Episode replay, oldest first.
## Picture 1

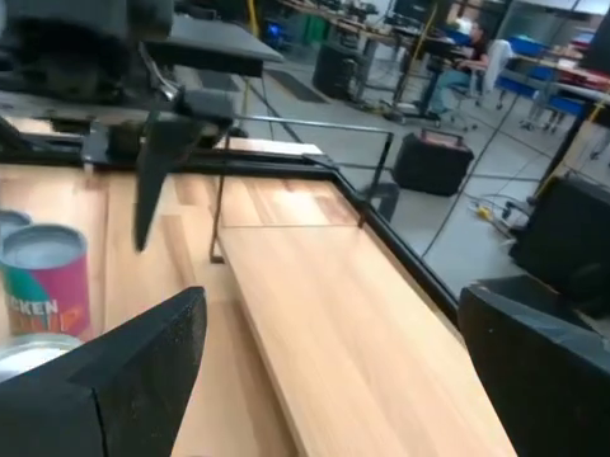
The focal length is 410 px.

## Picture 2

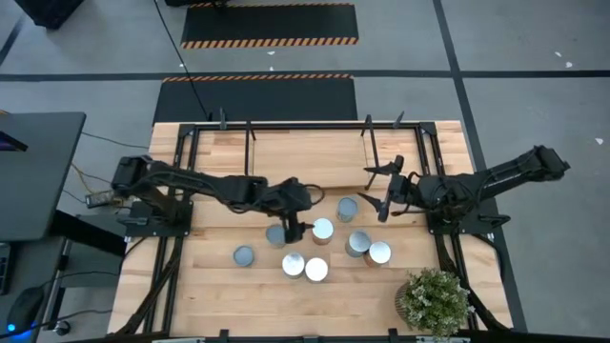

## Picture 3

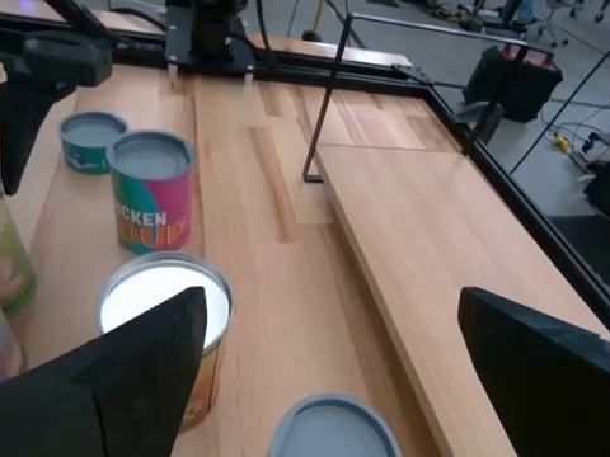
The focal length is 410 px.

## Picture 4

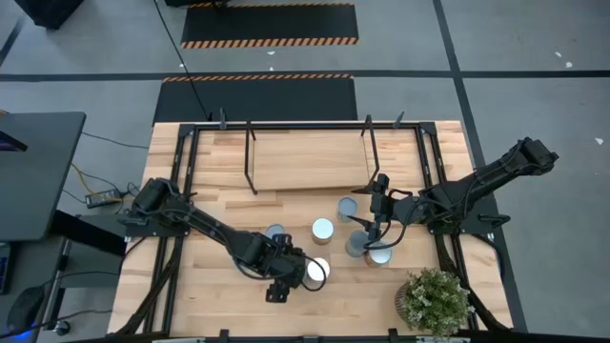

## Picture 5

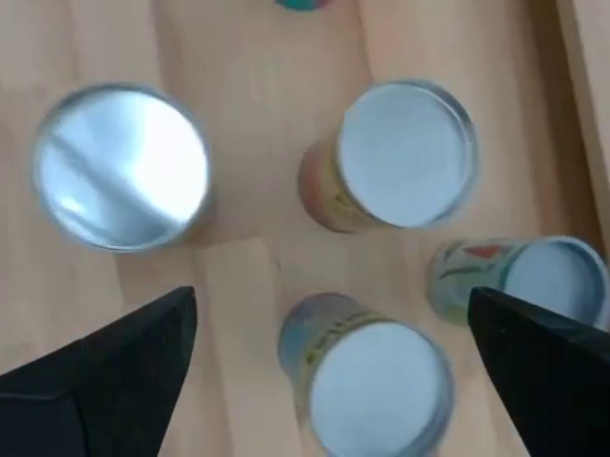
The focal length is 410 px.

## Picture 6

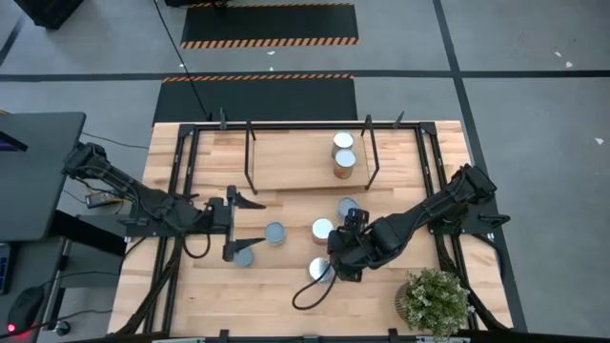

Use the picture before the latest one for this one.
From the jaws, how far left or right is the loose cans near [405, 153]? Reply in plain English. Maybe 1.4in right.
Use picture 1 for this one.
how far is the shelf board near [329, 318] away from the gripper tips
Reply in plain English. 11.5in, roughly.
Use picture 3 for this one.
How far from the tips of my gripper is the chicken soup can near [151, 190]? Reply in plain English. Distance is 9.3in.
